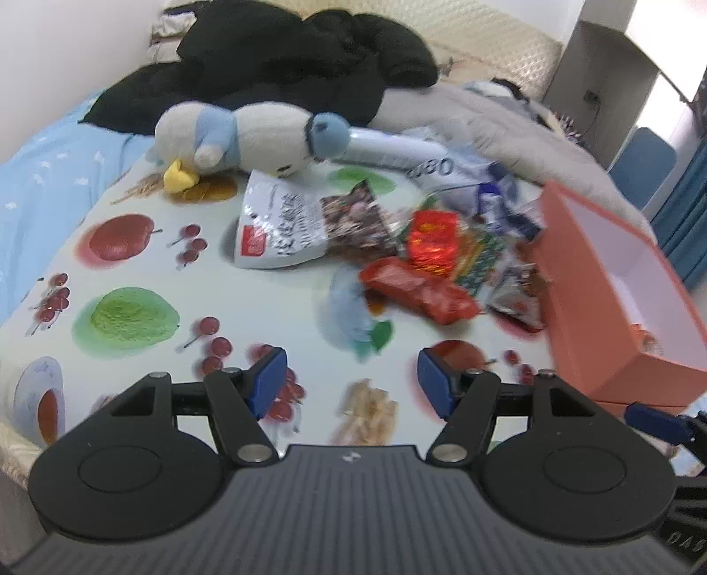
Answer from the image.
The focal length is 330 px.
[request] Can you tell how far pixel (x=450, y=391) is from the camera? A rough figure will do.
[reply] 10 cm
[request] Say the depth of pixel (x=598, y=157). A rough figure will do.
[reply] 155 cm
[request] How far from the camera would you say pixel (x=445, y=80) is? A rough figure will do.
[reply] 123 cm
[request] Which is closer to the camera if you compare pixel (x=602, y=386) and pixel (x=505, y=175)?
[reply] pixel (x=602, y=386)
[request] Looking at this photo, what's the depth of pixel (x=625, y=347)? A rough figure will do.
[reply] 23 cm
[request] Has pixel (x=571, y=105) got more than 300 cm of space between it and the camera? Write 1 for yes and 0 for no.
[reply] 0
